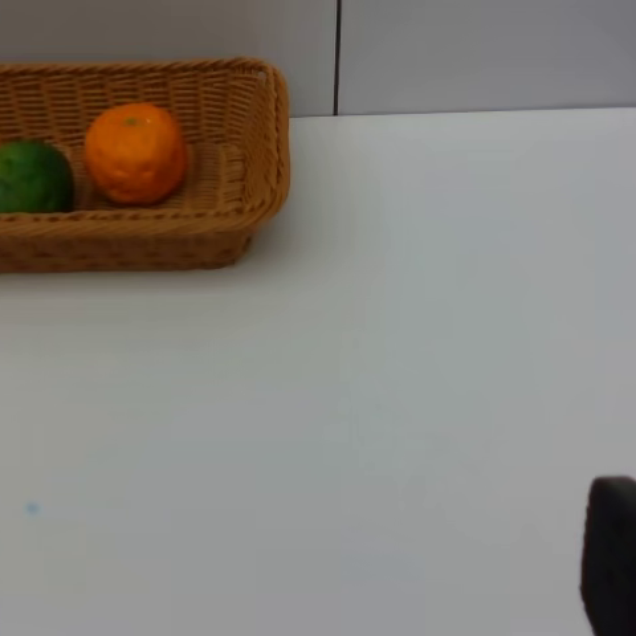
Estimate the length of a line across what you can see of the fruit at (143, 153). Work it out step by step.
Real size ≈ 7.2 cm
Edges: (85, 153), (186, 153)
Size in pixels = 186 - 85 = 101 px
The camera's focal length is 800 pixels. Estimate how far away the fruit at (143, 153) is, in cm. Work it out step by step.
Distance = focal length * real size / size in pixels = 800 * 7.2 / 101 = 57.0 cm
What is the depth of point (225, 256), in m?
0.536
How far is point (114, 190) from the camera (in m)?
0.559
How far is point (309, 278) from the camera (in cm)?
54.1
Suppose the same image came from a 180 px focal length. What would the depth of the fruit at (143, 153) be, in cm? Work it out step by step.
Distance = focal length * real size / size in pixels = 180 * 7.2 / 101 = 12.8 cm
